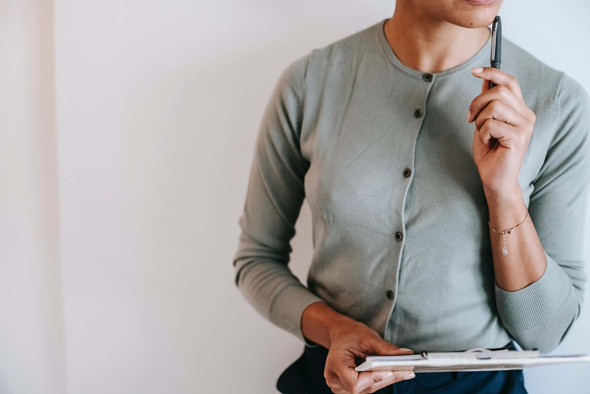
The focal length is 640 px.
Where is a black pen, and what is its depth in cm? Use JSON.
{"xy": [496, 45], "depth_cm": 77.1}
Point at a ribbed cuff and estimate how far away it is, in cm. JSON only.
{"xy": [535, 299], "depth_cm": 83.0}
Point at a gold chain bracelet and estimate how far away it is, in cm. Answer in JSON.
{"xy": [508, 231], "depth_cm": 80.3}
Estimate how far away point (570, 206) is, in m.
0.84
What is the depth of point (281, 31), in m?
1.11
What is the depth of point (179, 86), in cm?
114.2
